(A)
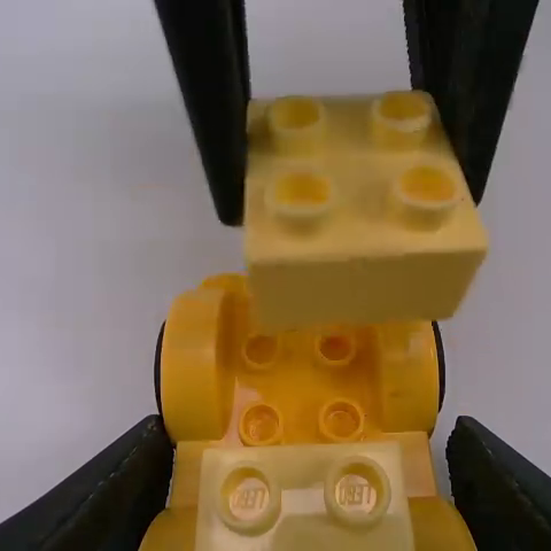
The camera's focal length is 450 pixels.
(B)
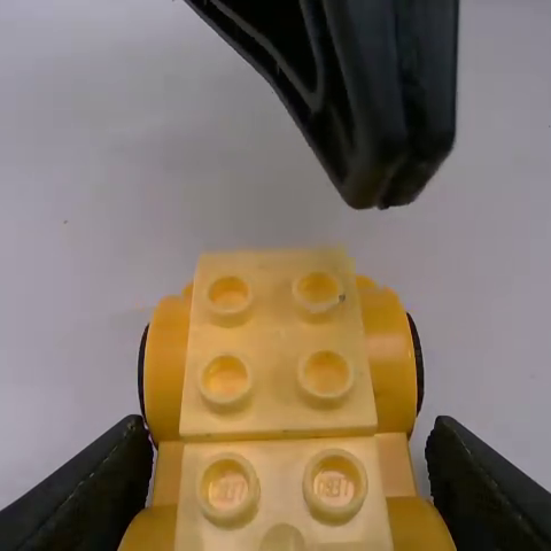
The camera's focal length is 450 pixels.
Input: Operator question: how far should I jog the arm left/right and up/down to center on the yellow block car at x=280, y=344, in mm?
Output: 1 millimeter to the left; 25 millimeters up
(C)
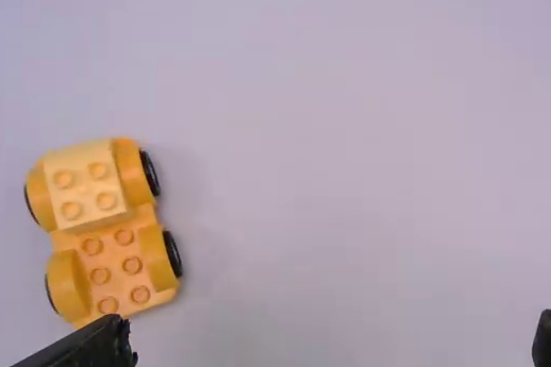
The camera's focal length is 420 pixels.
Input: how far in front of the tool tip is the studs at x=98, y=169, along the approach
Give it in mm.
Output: 117 millimeters
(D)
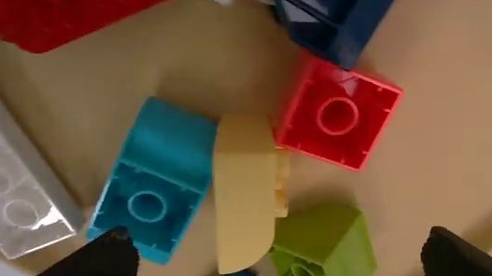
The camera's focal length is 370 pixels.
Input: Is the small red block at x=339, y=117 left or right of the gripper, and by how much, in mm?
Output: 21 millimeters to the right
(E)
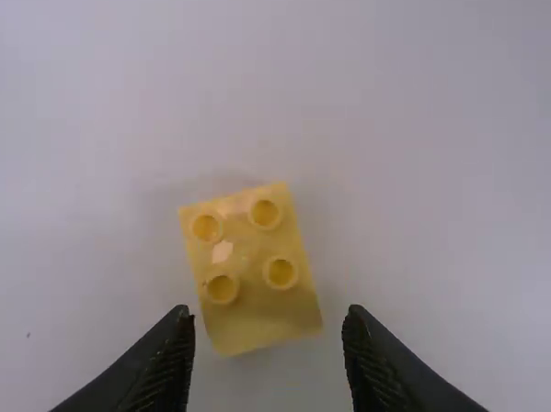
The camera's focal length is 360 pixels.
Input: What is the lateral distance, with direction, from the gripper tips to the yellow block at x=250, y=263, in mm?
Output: 4 millimeters to the left
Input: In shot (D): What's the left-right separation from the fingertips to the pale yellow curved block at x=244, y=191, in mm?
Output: 11 millimeters to the left
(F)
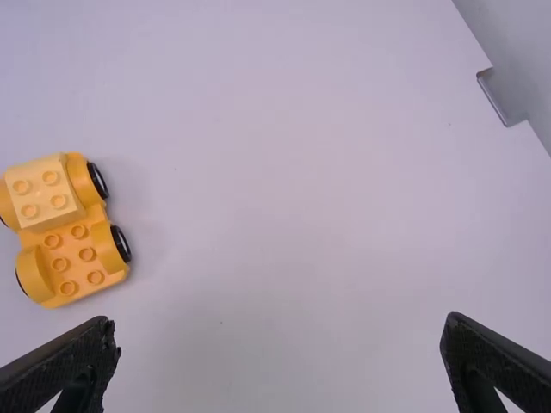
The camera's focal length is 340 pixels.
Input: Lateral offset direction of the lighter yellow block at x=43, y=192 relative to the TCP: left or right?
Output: left
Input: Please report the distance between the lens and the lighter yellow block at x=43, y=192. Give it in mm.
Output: 199 millimeters
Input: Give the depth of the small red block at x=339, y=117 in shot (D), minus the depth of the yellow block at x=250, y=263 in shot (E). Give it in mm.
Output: 32 millimeters
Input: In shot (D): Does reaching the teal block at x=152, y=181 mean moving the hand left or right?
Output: left
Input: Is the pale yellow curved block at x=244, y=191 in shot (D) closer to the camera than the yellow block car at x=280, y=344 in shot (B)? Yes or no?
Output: no
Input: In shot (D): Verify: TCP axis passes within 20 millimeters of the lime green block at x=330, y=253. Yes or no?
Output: no
